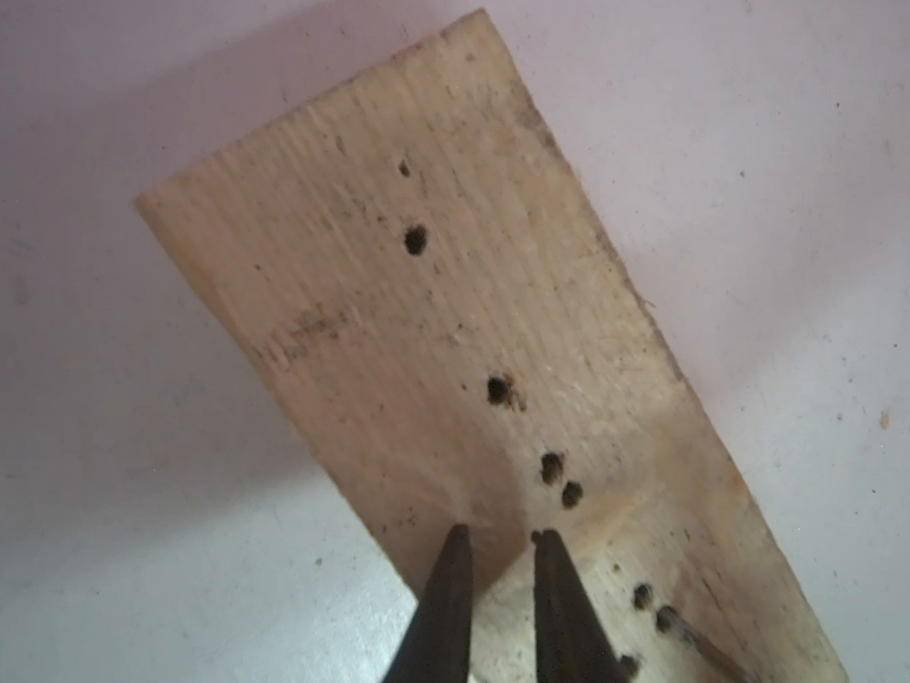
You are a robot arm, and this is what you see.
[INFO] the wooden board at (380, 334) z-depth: 0.096 m
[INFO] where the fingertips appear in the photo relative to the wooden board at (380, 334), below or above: below
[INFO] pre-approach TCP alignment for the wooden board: 0.025 m left, then 0.038 m up
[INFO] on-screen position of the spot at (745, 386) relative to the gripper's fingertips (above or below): above
